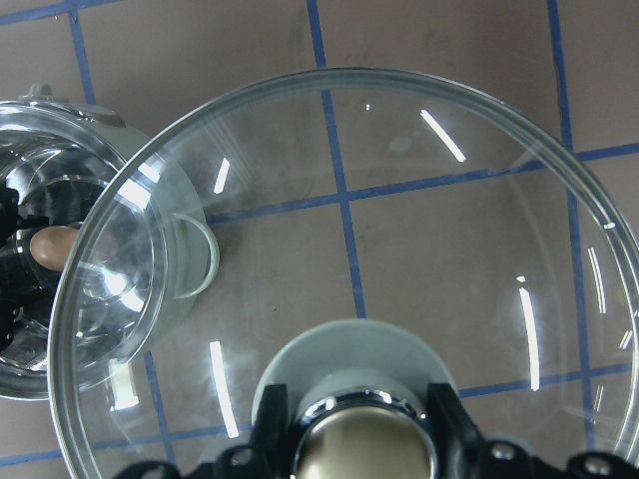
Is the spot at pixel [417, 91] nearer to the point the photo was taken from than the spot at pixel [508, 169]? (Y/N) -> Y
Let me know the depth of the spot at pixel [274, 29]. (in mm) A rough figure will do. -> 466
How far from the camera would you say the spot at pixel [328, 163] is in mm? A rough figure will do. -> 475
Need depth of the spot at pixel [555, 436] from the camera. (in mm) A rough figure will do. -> 515
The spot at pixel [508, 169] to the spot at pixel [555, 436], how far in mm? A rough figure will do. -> 304
